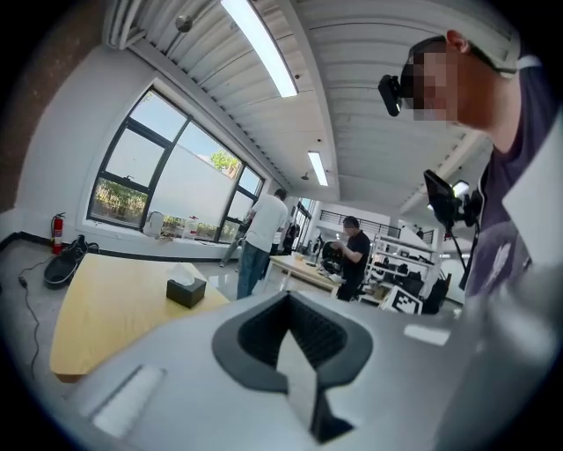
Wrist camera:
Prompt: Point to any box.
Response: column 186, row 292

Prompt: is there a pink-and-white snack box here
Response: no

